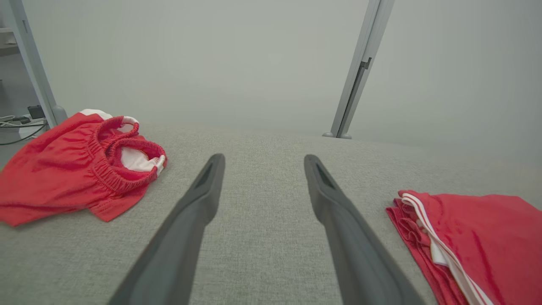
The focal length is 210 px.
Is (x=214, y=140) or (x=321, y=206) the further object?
(x=214, y=140)

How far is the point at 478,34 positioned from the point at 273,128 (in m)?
0.685

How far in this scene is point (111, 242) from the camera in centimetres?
19.2

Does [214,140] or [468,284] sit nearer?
[468,284]

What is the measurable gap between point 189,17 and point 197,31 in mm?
39

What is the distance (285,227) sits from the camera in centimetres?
22.6

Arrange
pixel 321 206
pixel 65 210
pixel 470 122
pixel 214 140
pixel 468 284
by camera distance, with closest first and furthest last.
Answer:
pixel 321 206, pixel 468 284, pixel 65 210, pixel 214 140, pixel 470 122

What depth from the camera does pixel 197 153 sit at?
0.330 m

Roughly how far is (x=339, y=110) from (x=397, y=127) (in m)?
0.235

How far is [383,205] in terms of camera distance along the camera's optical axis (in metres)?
0.267

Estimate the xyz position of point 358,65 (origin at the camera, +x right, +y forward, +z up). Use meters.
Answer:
(0.275, 0.639, 0.250)

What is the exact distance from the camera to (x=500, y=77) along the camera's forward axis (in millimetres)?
642

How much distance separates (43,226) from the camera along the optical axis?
0.199 metres

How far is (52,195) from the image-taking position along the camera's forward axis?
0.649 ft

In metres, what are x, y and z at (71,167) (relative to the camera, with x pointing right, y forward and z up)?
(-0.222, 0.223, -0.025)

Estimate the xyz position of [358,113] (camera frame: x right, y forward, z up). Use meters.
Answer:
(0.308, 0.722, 0.113)

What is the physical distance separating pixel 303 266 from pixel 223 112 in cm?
60.4

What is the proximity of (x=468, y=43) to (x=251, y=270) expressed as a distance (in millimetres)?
851

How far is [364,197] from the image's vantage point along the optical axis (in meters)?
0.277

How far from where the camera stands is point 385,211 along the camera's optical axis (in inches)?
10.21

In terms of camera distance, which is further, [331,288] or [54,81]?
[54,81]

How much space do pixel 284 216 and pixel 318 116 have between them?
21.18 inches

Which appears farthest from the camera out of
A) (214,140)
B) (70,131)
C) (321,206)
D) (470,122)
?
(470,122)
